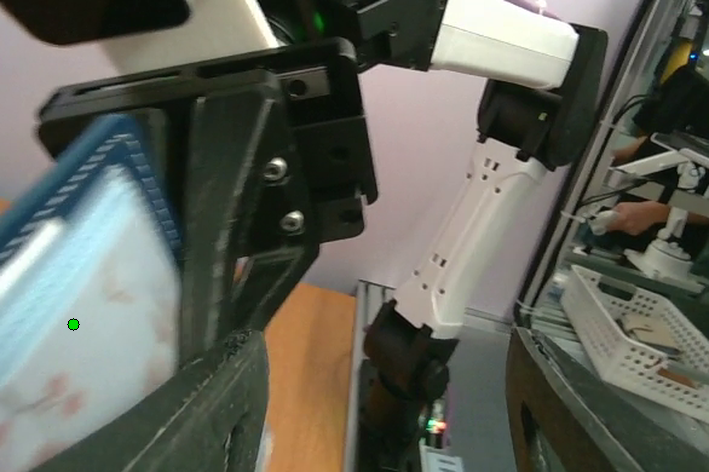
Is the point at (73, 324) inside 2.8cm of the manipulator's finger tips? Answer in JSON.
{"answer": false}
